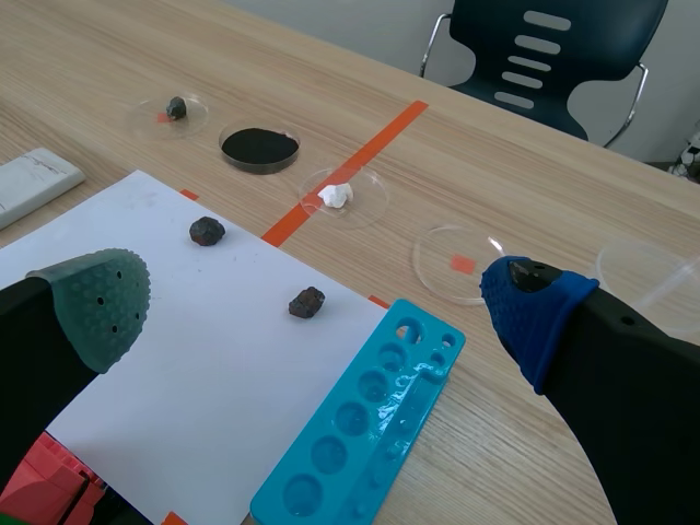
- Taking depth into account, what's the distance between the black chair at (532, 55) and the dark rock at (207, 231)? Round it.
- 41 in.
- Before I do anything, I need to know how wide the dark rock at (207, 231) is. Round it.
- 1 in.
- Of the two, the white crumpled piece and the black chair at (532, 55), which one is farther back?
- The black chair.
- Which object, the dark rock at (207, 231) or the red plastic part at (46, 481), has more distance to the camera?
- The dark rock.
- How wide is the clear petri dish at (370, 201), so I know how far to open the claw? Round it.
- 4 in.
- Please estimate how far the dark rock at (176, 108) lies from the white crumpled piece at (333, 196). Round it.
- 9 in.
